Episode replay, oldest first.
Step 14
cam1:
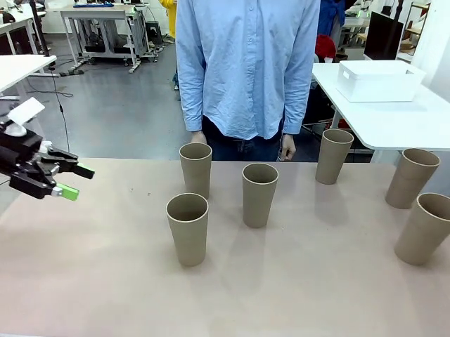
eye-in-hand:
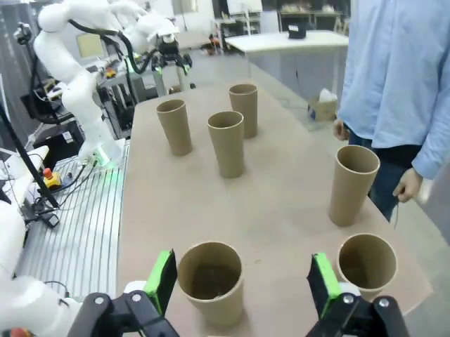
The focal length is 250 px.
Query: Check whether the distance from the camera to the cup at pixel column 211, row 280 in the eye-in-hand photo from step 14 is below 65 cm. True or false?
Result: True.
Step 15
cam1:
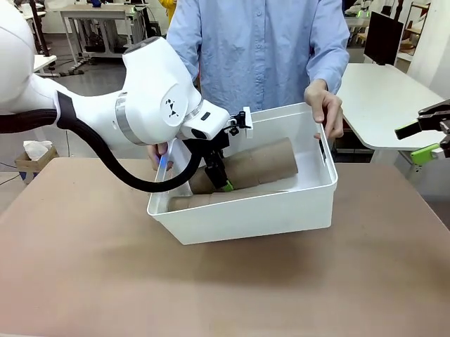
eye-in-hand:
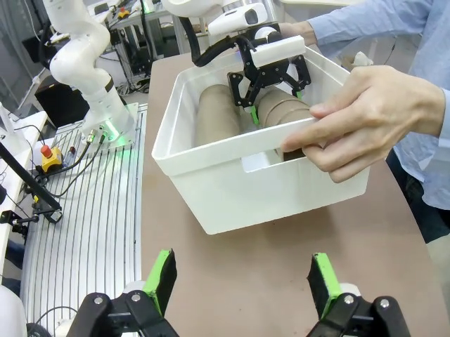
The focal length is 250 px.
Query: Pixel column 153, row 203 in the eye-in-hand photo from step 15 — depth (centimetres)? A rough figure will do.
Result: 54 cm.
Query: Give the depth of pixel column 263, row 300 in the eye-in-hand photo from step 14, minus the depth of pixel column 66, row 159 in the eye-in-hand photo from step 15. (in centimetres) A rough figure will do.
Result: -43 cm.
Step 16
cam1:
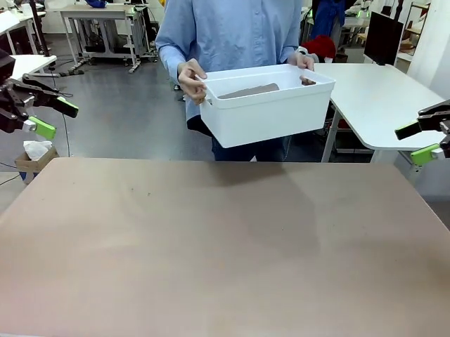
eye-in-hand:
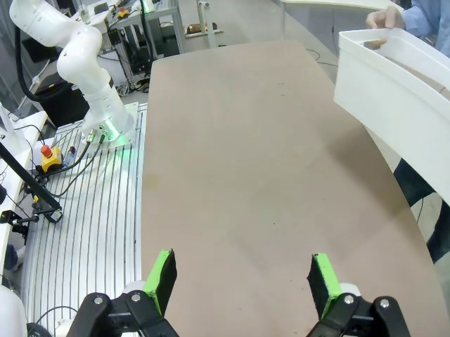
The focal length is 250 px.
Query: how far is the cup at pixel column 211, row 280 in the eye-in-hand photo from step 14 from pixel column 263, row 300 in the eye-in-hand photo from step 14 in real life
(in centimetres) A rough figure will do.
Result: 11 cm.
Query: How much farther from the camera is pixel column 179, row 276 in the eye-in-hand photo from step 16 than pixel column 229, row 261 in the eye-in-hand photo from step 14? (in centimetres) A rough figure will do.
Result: 10 cm.
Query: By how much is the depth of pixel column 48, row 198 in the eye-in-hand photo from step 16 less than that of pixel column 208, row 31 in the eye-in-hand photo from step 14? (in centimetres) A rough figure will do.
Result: 488 cm.
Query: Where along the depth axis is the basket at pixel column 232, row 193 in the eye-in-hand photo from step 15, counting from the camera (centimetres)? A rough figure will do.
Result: 30 cm.
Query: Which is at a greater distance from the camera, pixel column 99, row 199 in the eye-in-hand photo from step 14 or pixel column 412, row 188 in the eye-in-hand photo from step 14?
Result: Pixel column 99, row 199 in the eye-in-hand photo from step 14.
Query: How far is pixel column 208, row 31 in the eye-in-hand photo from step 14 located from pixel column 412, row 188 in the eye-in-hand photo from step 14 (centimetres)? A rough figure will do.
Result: 614 cm.
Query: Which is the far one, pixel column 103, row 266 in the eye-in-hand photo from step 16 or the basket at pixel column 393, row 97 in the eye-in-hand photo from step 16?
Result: Pixel column 103, row 266 in the eye-in-hand photo from step 16.
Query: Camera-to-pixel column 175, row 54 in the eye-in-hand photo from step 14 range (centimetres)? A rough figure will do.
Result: 85 cm.
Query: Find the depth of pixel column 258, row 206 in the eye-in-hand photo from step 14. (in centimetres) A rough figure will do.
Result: 58 cm.
